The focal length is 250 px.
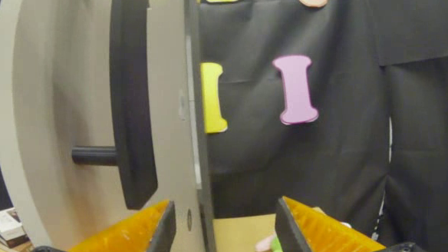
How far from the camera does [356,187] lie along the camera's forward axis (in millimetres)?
958

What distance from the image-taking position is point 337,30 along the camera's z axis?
3.074ft

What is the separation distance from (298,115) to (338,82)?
245 mm

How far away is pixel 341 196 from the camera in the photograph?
97.2 centimetres

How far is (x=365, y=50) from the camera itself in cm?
91.4

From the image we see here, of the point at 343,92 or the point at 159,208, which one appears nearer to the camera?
the point at 159,208

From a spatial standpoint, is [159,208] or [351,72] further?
[351,72]

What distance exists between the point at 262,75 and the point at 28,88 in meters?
0.940

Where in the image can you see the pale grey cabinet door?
(66, 80)

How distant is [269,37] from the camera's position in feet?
3.171

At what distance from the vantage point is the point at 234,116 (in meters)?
0.981

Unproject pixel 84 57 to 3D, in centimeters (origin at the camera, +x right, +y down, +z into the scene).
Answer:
(-10.0, -5.4, 14.8)

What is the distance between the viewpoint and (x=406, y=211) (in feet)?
2.516

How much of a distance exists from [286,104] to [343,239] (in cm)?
91.0

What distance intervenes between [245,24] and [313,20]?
314 mm

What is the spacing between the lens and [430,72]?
0.644m

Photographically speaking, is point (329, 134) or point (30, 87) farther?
point (329, 134)

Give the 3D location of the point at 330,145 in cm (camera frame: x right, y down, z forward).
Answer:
(45.0, 10.0, 96.6)
